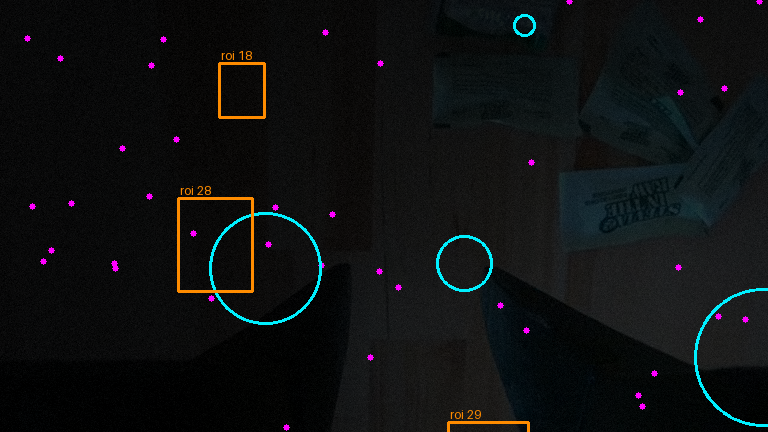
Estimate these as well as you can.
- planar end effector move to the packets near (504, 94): Right: 39 millimeters / up: 49 millimeters
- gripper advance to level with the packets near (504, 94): 76 millimeters
